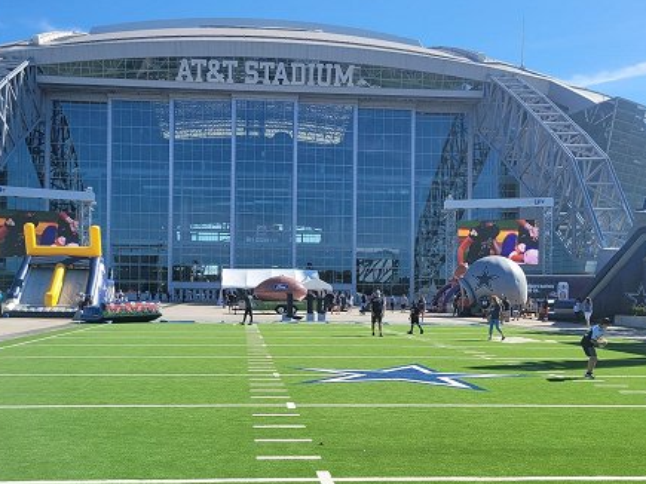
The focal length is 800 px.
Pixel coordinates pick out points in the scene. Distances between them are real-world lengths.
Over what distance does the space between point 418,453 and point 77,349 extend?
54.8 feet

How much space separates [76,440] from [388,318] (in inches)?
1670

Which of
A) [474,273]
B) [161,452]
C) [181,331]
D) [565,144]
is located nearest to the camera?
[161,452]

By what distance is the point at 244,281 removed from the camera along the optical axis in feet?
238

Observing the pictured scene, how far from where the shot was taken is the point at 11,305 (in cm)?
4671

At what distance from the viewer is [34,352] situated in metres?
22.2

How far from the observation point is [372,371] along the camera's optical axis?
17348 mm

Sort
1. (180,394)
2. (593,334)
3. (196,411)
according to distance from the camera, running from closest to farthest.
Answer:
(196,411), (180,394), (593,334)

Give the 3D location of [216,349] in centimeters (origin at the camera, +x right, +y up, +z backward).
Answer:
(-317, -319, -2362)

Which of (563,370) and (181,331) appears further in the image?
(181,331)

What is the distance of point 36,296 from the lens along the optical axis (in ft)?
160

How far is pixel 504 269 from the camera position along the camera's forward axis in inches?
2028

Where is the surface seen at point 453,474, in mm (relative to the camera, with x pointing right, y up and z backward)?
(1278, -2275, -7788)

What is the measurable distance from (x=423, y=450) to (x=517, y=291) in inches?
1728

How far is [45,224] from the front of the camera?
198ft

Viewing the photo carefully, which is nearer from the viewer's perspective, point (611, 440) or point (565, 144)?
point (611, 440)

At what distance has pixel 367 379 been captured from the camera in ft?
52.5

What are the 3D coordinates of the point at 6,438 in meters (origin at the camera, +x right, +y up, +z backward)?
(-3.79, -2.35, -9.45)

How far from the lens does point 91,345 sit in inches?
986

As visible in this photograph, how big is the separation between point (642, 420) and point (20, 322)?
34.2 metres

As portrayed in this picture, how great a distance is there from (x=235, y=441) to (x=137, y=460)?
1.40 meters

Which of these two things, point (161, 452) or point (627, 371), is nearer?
point (161, 452)

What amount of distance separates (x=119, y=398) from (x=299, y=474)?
6.21m
